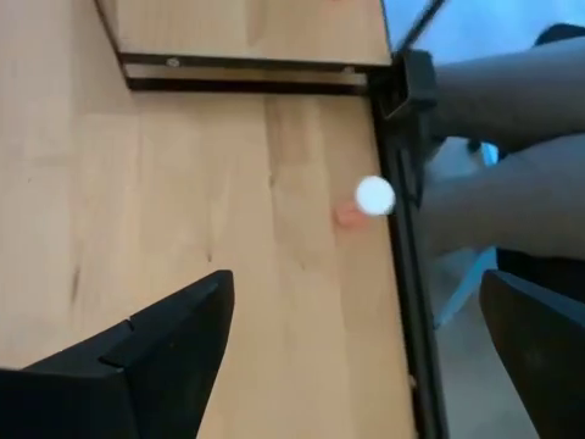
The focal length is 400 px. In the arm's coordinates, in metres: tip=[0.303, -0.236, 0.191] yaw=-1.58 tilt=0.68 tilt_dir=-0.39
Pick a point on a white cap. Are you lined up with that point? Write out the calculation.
White cap: at (373, 190)
Spot straight below the gripper: (257, 318)
Gap right in the picture ≈ 0.064 m
Gap up in the picture ≈ 0.081 m
Picture right, in the arm's axes = (cos(yaw), sin(yaw)) = (cos(-1.58), sin(-1.58)) = (-0.009, -1.000)
Picture up, in the arm's axes = (-sin(yaw), cos(yaw)) = (1.000, -0.009)
Move = gap right × picture right + gap up × picture up = 0.064 × (-0.009, -1.000) + 0.081 × (1.000, -0.009) = (0.080, -0.065) m
Target = tip + move = (0.303, -0.236) + (0.080, -0.065) = (0.383, -0.301) m
Distance to move = √(0.080² + (-0.065)²) = 0.103 m
Lined up (within 0.02 m)? 0.103 ≥ 0.02, so no
